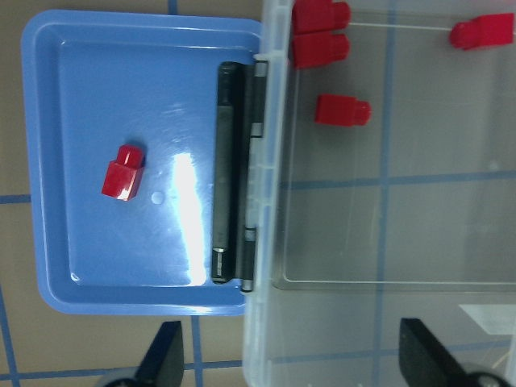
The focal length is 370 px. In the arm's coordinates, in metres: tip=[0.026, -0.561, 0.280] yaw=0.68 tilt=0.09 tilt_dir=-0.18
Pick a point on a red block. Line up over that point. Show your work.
Red block: at (124, 172)
Spot straight below the gripper: (268, 240)
Gap right in the picture ≈ -0.146 m
Gap up in the picture ≈ 0.039 m
Picture right, in the arm's axes = (cos(yaw), sin(yaw)) = (cos(0.68), sin(0.68)) = (0.778, 0.629)
Picture up, in the arm's axes = (-sin(yaw), cos(yaw)) = (-0.629, 0.778)
Move = gap right · picture right + gap up · picture up = -0.146 · (0.778, 0.629) + 0.039 · (-0.629, 0.778) = (-0.138, -0.061) m
New position = tip + move = (0.026, -0.561) + (-0.138, -0.061) = (-0.112, -0.622) m
Distance to move = √((-0.138)² + (-0.061)²) = 0.151 m
Lined up already (within 0.02 m)? 0.151 ≥ 0.02, so no
